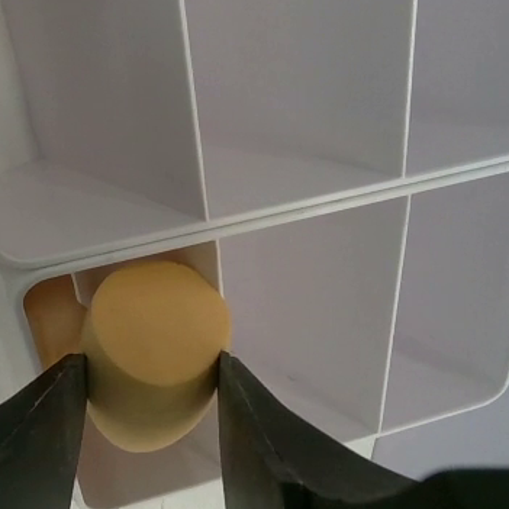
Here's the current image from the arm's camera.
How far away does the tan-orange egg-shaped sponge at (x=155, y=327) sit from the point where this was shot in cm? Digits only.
14.0
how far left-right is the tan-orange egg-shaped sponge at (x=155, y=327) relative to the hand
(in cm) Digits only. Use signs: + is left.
-0.2
